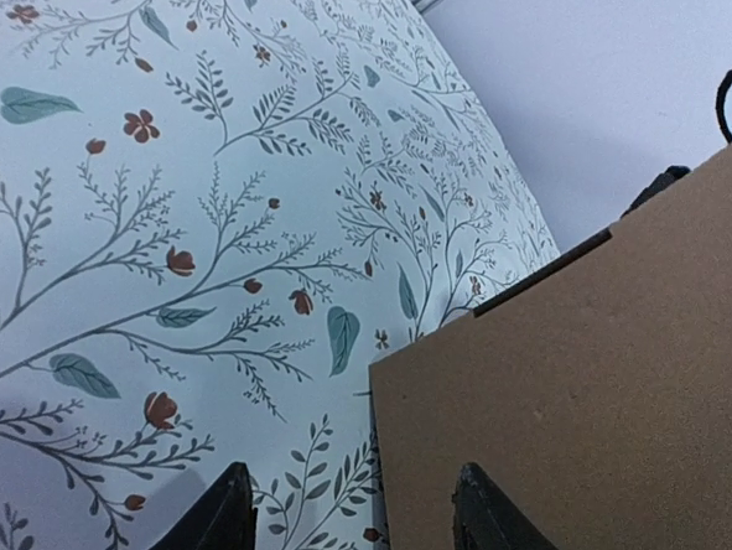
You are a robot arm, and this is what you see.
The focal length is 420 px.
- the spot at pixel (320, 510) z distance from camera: 144 millimeters
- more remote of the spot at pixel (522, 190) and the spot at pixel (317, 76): the spot at pixel (522, 190)
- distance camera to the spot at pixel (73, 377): 100 millimeters
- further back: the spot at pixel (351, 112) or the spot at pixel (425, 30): the spot at pixel (425, 30)
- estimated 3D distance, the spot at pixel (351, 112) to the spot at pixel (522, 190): 323 millimeters
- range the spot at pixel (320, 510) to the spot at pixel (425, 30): 562 millimeters
